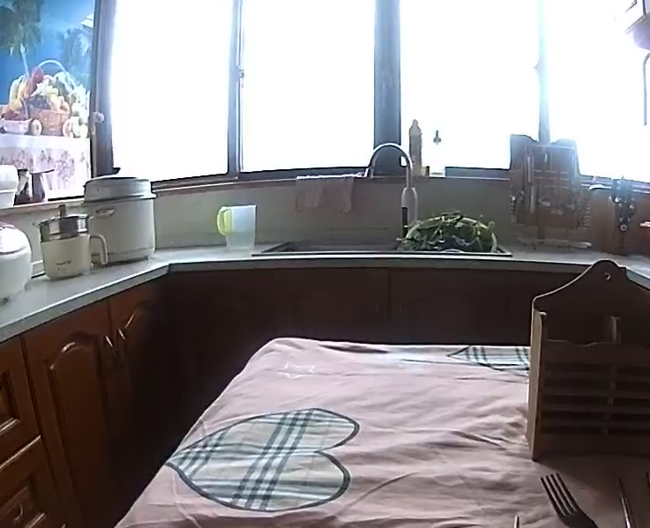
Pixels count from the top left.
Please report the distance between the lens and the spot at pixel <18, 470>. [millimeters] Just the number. 969
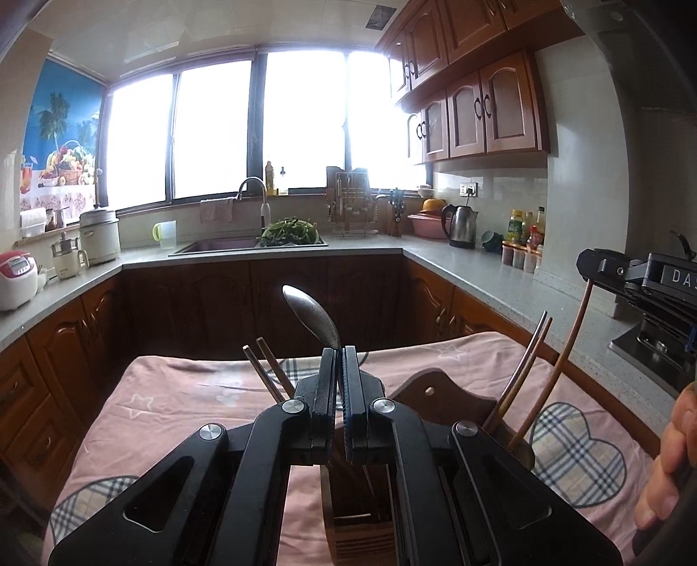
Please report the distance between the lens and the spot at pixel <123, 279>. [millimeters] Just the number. 1064
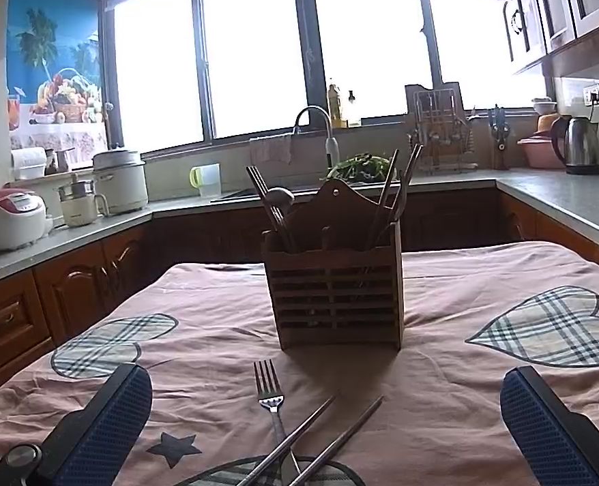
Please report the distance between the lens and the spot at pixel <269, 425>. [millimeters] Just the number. 337
